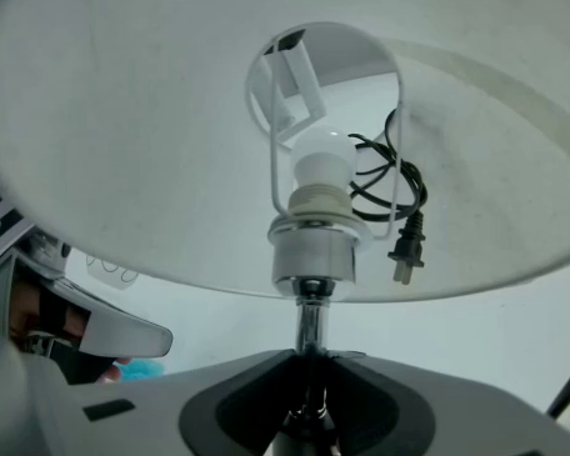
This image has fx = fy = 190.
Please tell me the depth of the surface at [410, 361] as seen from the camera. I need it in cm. 25.0 cm
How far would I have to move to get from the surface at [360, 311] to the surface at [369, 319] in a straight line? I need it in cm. 2.4 cm
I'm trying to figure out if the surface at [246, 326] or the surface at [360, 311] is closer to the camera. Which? the surface at [360, 311]
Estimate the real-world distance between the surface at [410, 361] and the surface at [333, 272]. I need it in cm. 34.1 cm
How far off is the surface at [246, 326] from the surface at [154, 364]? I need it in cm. 36.2 cm
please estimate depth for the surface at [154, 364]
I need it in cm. 45.3 cm
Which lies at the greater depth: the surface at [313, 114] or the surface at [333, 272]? the surface at [313, 114]
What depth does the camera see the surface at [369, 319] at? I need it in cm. 32.9 cm
